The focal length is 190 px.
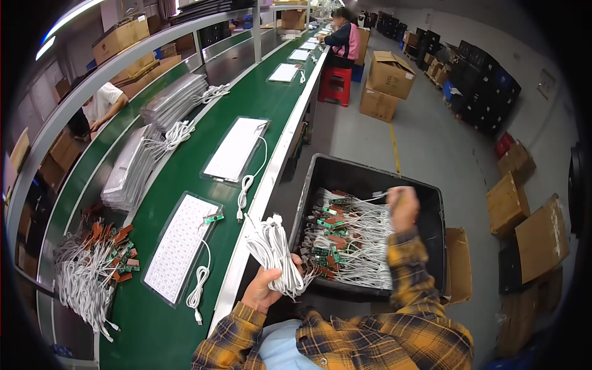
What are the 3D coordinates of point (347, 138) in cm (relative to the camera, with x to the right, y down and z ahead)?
(54.7, -53.6, 187.5)

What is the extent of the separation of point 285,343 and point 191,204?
17.75 inches

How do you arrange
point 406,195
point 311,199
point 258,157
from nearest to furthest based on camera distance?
point 406,195 → point 258,157 → point 311,199

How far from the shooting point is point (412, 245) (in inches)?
13.54

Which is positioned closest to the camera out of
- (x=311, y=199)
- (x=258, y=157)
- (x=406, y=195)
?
(x=406, y=195)

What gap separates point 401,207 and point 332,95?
216.3 centimetres

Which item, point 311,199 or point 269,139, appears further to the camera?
point 311,199

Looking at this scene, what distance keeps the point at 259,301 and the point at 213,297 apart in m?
0.166

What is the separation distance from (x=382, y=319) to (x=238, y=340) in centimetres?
26.9

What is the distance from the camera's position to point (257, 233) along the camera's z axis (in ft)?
1.047

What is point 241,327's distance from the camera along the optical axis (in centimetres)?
27.3

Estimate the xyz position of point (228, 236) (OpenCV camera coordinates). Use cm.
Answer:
(-17.7, 12.3, 47.8)

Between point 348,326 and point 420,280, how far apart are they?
0.644 feet

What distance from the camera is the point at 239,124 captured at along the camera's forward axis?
2.338 feet

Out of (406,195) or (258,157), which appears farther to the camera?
(258,157)

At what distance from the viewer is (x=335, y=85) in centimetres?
202.6

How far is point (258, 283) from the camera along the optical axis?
30.1 centimetres

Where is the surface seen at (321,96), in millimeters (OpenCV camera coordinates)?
(320, -1159, 2144)

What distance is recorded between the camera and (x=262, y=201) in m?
0.531

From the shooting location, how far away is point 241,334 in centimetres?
26.6

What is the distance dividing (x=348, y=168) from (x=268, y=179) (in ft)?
1.331

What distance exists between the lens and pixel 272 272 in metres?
0.290
